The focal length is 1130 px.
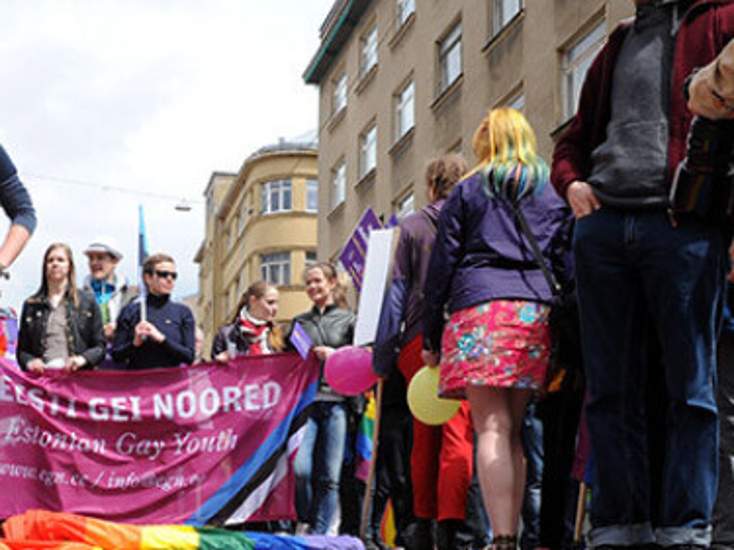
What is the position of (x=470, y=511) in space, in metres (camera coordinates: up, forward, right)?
(-1.31, 6.22, 0.57)

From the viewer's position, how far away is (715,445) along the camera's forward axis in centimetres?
372

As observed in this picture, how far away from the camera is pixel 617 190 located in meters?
3.82

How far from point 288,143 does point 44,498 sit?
45.1 m

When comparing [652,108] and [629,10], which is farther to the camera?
[629,10]

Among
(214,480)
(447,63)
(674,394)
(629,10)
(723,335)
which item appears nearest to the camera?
(674,394)

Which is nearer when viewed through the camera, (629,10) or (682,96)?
(682,96)

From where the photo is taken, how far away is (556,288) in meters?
4.60

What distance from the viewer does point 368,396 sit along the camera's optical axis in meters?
8.12

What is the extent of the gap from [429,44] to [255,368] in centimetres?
1993

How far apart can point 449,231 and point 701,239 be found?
1.28 metres

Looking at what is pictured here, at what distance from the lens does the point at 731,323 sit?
4.31 metres

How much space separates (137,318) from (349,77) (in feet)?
87.3

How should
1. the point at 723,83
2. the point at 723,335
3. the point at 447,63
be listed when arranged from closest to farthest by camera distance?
1. the point at 723,83
2. the point at 723,335
3. the point at 447,63

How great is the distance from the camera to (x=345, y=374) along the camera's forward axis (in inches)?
261

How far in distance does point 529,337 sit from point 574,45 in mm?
15423

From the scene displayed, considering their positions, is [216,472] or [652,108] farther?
[216,472]

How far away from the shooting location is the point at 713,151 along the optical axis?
11.2 ft

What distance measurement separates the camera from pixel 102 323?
8.21m

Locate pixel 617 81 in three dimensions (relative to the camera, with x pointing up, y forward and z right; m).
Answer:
(0.68, 4.06, 0.88)

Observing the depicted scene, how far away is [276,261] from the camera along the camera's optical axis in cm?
5165

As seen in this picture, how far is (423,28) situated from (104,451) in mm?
20982

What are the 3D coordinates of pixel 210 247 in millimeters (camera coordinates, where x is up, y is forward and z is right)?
(1736, 72000, -9989)
